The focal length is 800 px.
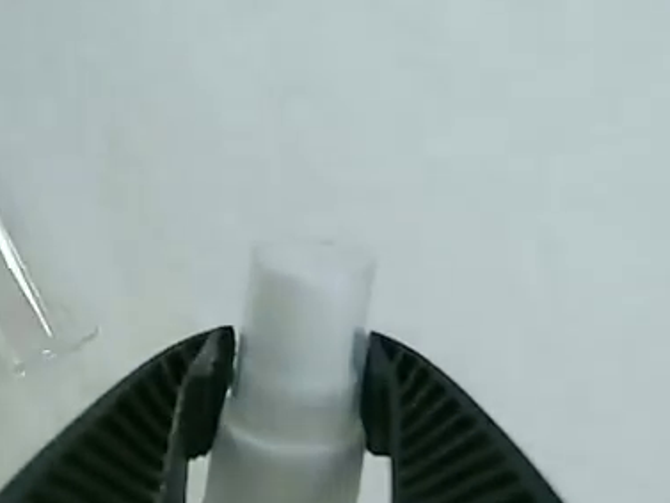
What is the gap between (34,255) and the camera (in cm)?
27.5

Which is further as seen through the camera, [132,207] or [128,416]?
[132,207]

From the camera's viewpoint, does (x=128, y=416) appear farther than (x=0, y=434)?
No

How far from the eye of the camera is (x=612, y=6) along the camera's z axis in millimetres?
393

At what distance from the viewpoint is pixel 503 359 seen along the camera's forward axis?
12.91 inches

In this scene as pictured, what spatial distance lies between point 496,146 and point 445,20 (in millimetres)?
61

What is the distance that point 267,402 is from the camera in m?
0.13

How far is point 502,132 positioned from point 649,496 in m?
0.17

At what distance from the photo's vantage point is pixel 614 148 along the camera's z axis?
0.37 metres

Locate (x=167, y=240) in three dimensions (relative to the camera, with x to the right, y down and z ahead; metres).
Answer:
(-0.061, -0.004, 0.292)

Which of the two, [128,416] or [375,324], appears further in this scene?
[375,324]

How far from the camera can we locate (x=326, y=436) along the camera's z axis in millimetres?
131

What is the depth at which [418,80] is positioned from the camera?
34.5cm

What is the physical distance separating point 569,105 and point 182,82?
0.18 metres

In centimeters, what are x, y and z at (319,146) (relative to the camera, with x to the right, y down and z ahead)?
(-0.6, -4.2, 32.2)

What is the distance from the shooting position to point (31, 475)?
0.10 meters

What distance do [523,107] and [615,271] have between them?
8.4 cm

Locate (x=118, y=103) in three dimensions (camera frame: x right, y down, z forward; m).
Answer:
(-0.080, -0.055, 0.298)

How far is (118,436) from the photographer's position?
107 millimetres

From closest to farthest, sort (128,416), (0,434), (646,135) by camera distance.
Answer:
(128,416)
(0,434)
(646,135)

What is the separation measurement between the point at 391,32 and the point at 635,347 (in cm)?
17.3

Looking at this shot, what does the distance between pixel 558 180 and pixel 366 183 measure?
0.09 m

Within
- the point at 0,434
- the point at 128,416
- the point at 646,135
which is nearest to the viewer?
the point at 128,416
